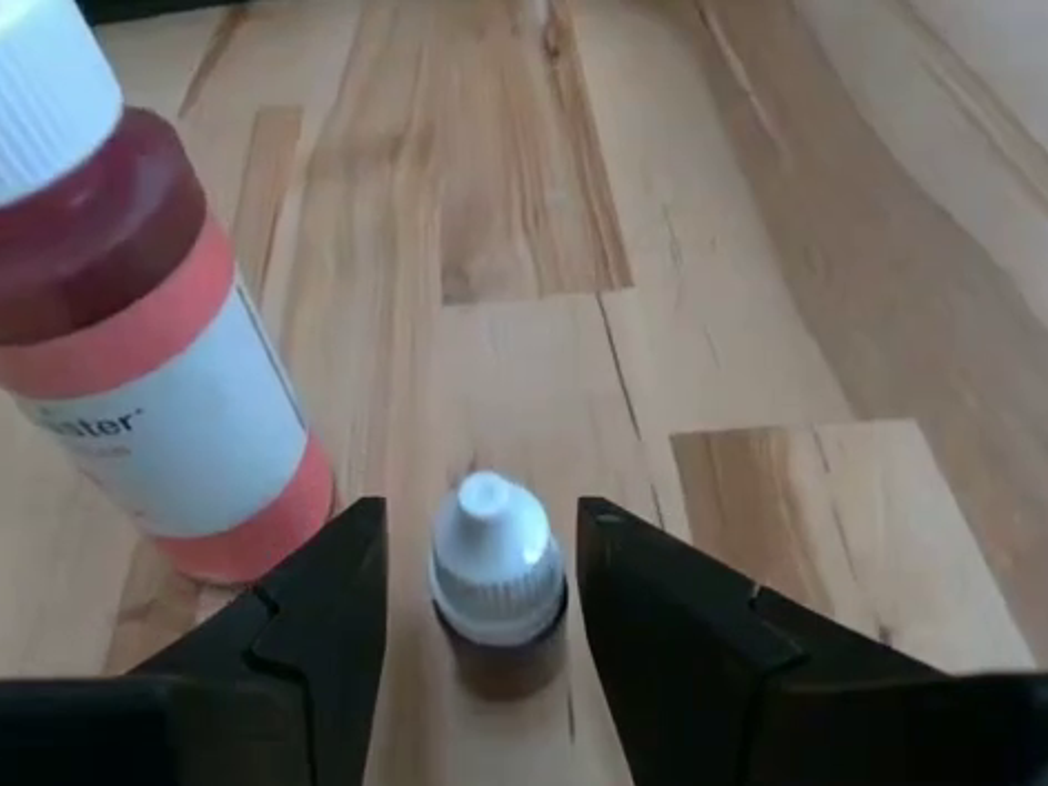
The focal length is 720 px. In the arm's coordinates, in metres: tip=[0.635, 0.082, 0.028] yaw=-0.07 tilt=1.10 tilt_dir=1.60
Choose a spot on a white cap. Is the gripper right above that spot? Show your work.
White cap: pixel (494, 569)
Going straight down, the gripper lands at: (489, 524)
Gap right in the image ≈ 0.001 m
Gap up in the image ≈ -0.012 m
Image right, in the arm's axes = (cos(yaw), sin(yaw)) = (cos(-0.07), sin(-0.07)) = (0.998, -0.070)
Image up, in the arm's axes = (-sin(yaw), cos(yaw)) = (0.070, 0.998)
Move = gap right × image right + gap up × image up = 0.001 × (0.998, -0.070) + (-0.012) × (0.070, 0.998) = (0.000, -0.012) m
Goal = tip + move = (0.635, 0.082) + (0.000, -0.012) = (0.635, 0.070) m
Length of the move = √(0.000² + (-0.012)²) = 0.012 m
Lined up (within 0.02 m)? 0.012 < 0.02, so yes
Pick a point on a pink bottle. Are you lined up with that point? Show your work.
Pink bottle: pixel (61, 254)
Going straight down, the gripper lands at: (489, 524)
Gap right in the image ≈ -0.037 m
Gap up in the image ≈ 0.000 m
Image right, in the arm's axes = (cos(yaw), sin(yaw)) = (cos(-0.07), sin(-0.07)) = (0.998, -0.070)
Image up, in the arm's axes = (-sin(yaw), cos(yaw)) = (0.070, 0.998)
Move = gap right × image right + gap up × image up = -0.037 × (0.998, -0.070) + 0.000 × (0.070, 0.998) = (-0.037, 0.003) m
Goal = tip + move = (0.635, 0.082) + (-0.037, 0.003) = (0.598, 0.085) m
Length of the move = √((-0.037)² + 0.003²) = 0.037 m
Lined up (within 0.02 m)? 0.037 ≥ 0.02, so no
